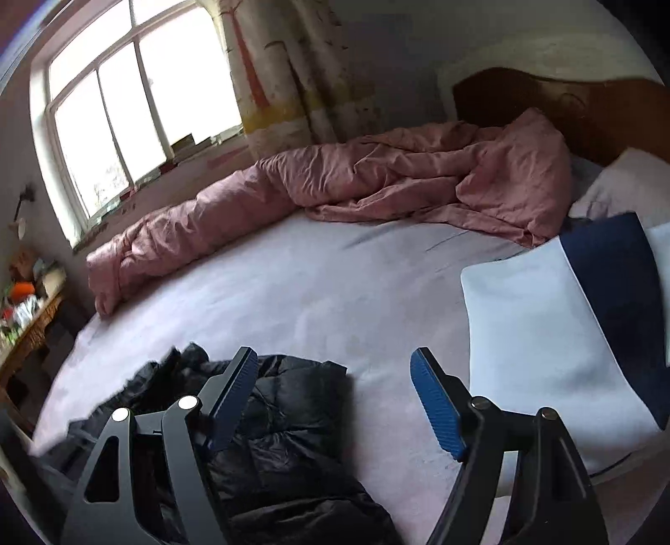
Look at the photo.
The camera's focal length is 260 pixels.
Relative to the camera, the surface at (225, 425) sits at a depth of 0.07 m.
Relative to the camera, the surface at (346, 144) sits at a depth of 0.72 m.
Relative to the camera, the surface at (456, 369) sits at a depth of 0.26 m.
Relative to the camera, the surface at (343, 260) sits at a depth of 0.52 m.
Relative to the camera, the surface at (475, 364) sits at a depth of 0.16 m.
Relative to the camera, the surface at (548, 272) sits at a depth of 0.14 m.
